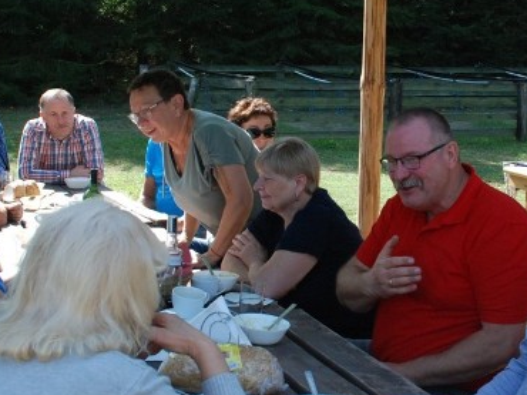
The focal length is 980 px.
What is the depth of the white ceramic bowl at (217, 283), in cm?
360.7
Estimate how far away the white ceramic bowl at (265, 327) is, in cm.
301.0
